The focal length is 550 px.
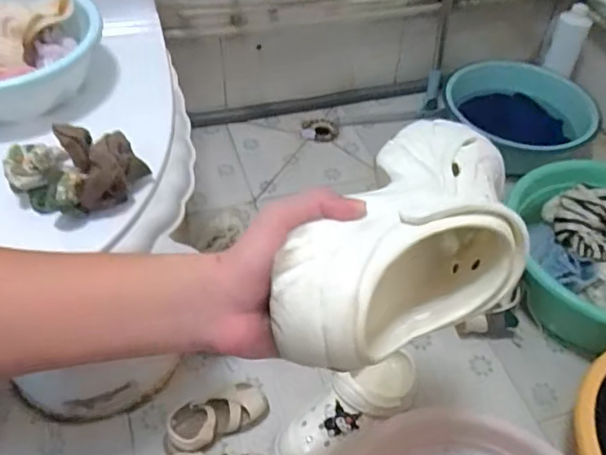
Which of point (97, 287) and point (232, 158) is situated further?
point (232, 158)

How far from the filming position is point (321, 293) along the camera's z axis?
330 millimetres

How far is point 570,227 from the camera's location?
953 millimetres

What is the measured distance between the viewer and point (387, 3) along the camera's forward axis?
4.017 ft

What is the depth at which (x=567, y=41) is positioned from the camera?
50.46 inches

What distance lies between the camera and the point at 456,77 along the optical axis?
1.309m

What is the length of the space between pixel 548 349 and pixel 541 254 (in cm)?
16.5

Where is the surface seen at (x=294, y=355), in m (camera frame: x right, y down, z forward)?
(-0.005, 0.081, 0.348)

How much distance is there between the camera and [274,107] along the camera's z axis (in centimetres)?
140.1

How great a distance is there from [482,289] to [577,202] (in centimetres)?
67.8

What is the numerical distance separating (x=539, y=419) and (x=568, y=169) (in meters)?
0.468

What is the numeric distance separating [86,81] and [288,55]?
67.3cm

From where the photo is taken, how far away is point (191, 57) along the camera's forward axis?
48.02 inches

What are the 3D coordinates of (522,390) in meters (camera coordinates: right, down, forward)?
(0.359, 0.266, 0.898)

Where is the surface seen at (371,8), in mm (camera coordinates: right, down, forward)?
(154, -491, 1223)

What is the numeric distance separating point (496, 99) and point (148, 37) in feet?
2.976

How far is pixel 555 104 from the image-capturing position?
4.284ft

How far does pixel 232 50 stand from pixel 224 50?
16 mm

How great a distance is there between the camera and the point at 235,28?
117.3 cm

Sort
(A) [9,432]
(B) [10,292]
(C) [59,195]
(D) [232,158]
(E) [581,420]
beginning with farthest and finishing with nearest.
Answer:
1. (D) [232,158]
2. (A) [9,432]
3. (E) [581,420]
4. (C) [59,195]
5. (B) [10,292]

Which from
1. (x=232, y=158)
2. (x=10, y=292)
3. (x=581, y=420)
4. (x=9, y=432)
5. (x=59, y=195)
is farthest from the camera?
(x=232, y=158)

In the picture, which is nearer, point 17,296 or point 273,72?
point 17,296

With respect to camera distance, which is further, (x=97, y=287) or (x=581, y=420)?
(x=581, y=420)
